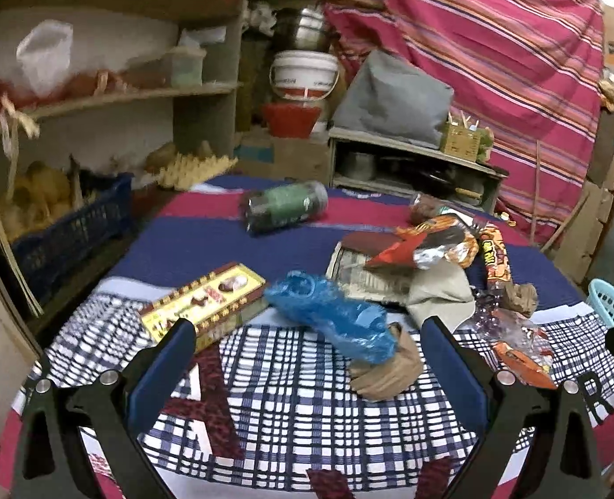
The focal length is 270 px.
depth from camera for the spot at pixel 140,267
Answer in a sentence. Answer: The camera is 28.3 cm from the spot at pixel 140,267.
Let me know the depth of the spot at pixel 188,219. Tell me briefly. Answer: Maybe 39.3 cm.
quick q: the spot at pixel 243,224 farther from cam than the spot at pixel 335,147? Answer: nope
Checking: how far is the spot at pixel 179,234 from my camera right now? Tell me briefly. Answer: About 35.7 cm from the camera.
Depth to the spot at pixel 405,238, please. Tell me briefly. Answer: About 35.0 cm from the camera.
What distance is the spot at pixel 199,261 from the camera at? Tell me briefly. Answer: Roughly 31.1 cm.
